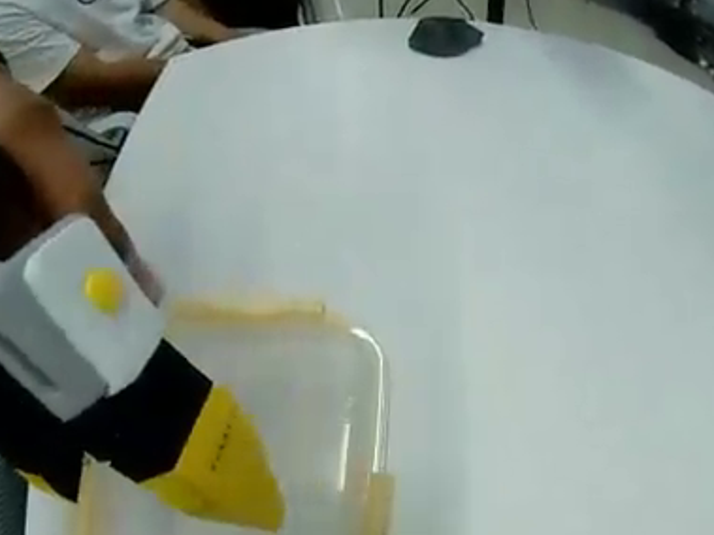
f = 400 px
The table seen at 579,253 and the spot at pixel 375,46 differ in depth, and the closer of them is the table seen at 579,253.
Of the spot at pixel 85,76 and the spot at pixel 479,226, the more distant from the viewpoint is the spot at pixel 85,76.
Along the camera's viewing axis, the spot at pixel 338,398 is 19.8cm out.
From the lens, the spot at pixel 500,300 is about 22.7cm away.
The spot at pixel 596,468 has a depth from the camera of 17.0cm.
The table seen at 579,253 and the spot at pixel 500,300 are 7.9cm apart.
